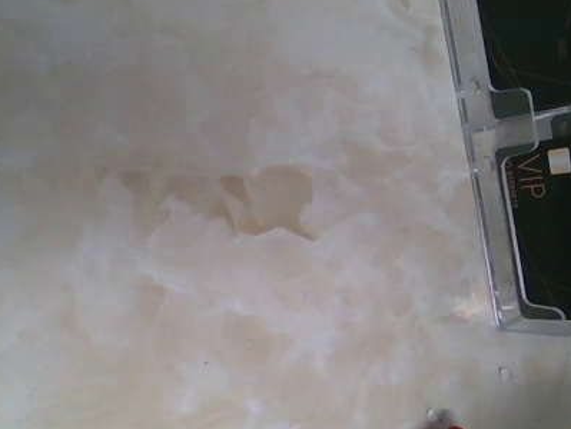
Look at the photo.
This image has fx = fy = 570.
Does pixel (377, 3) or pixel (113, 259) sit farther from the camera?
=> pixel (377, 3)
Do you think pixel (372, 346) or pixel (22, 276) is closer to the camera?
=> pixel (22, 276)
Which is closer to the camera if you compare pixel (225, 349) and pixel (26, 282)?
=> pixel (26, 282)
